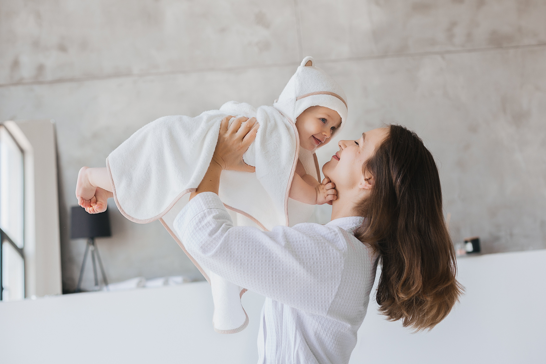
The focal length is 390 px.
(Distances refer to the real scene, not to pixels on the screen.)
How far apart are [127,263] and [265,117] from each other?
1.92 m

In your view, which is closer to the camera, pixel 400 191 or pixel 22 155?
pixel 400 191

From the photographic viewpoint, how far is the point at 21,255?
248 centimetres

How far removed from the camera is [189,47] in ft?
9.01

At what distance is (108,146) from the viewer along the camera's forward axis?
2.70 m

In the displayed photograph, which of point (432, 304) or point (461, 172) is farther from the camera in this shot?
point (461, 172)

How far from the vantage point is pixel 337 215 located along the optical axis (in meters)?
1.13

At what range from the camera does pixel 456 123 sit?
2.74 metres

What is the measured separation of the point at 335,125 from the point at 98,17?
230cm

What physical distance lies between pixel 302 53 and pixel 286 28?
0.21 m

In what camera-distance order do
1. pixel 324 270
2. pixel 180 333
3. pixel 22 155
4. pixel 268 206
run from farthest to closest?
pixel 22 155, pixel 180 333, pixel 268 206, pixel 324 270

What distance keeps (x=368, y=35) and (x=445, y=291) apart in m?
2.19

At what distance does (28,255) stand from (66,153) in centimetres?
71

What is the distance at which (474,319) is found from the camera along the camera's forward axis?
1.93 meters

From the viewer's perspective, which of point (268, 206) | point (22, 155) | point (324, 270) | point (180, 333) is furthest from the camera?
point (22, 155)

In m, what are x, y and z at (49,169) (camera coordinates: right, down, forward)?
(-1.51, -0.08, 2.62)

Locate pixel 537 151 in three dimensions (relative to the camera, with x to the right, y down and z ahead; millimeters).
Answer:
(1885, -215, 2760)

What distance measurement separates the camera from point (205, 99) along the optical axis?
107 inches

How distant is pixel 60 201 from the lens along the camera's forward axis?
2620mm

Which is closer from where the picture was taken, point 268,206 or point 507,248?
point 268,206

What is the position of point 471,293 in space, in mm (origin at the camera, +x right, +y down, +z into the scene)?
(995, 560, 1948)

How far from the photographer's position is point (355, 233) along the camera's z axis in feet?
3.42

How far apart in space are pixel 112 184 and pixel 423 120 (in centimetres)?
231
